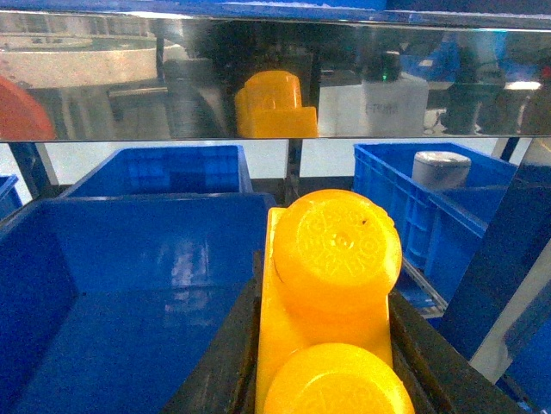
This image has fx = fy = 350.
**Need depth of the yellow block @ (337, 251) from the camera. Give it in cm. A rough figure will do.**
7 cm.

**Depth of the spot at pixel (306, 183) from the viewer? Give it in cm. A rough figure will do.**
104 cm.

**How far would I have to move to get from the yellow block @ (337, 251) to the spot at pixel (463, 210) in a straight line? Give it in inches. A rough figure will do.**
21 in.

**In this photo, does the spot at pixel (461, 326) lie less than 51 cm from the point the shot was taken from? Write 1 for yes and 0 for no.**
1

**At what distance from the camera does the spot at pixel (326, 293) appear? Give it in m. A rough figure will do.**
0.07 m.

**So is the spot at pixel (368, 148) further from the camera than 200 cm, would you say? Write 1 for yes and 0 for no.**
0

